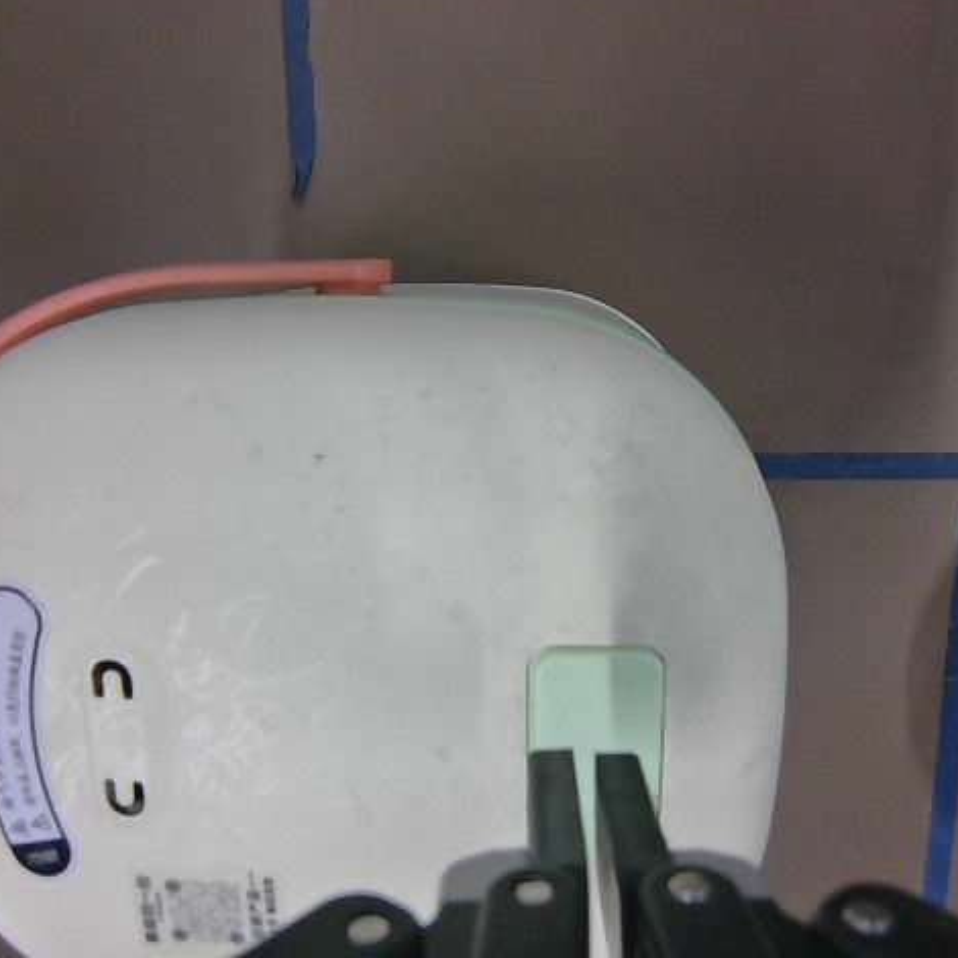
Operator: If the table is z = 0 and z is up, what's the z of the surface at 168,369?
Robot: Around 17.9 centimetres
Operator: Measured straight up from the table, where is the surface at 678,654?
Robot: Around 18.2 centimetres
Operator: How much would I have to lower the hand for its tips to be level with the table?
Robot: Around 20.2 centimetres
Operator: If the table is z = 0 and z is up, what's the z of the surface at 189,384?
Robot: Around 18.1 centimetres
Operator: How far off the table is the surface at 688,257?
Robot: Around 0.0 centimetres
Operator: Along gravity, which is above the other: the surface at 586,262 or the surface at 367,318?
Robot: The surface at 367,318
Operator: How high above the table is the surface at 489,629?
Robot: Around 18.5 centimetres
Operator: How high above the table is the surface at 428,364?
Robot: Around 17.7 centimetres
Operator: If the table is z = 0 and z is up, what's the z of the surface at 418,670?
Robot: Around 18.6 centimetres
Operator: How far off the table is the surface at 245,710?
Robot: Around 18.7 centimetres
